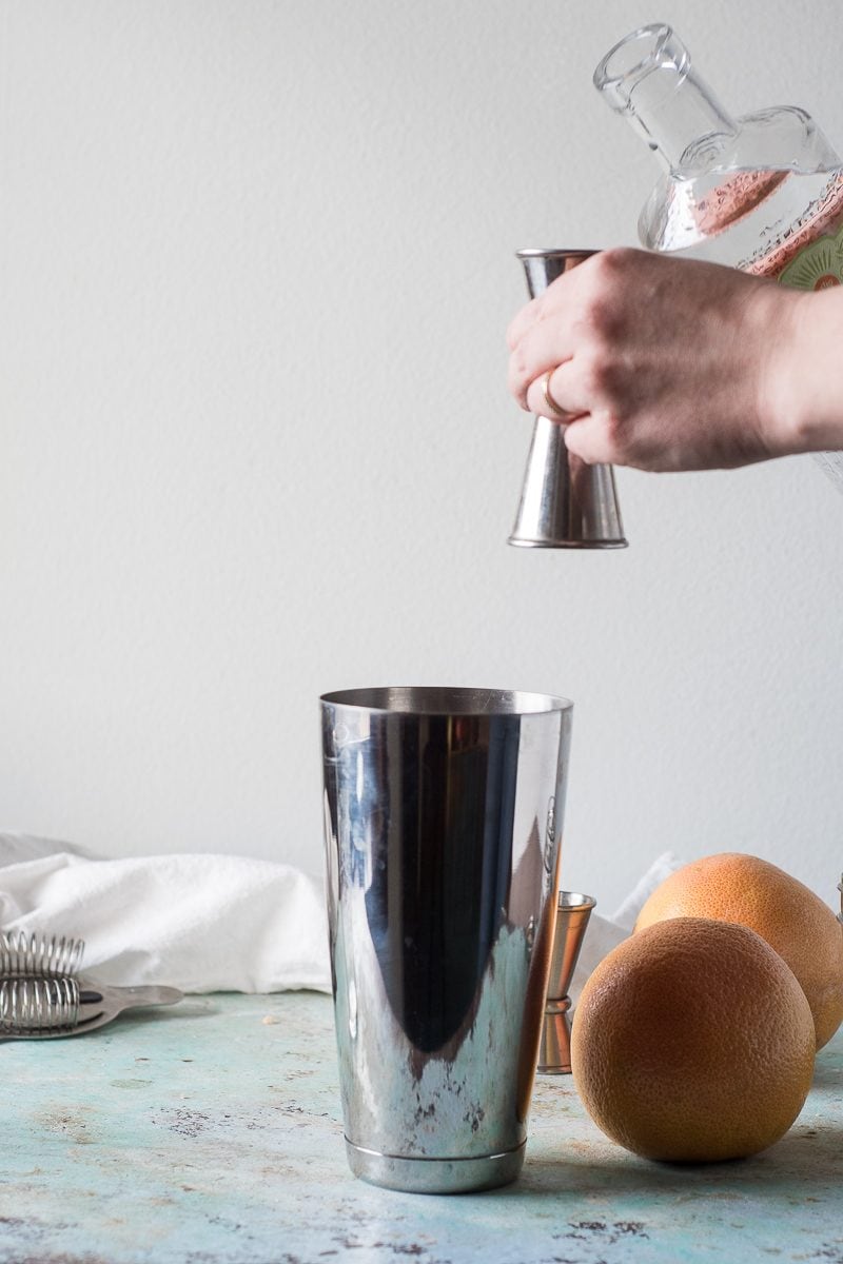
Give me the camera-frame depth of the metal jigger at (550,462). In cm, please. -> about 77.1 cm
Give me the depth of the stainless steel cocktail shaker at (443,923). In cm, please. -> about 73.1 cm
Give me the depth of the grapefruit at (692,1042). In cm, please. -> about 74.9 cm
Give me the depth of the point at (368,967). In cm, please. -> about 74.3 cm
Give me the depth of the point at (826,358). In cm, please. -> about 66.7 cm
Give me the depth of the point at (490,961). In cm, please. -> about 73.9 cm
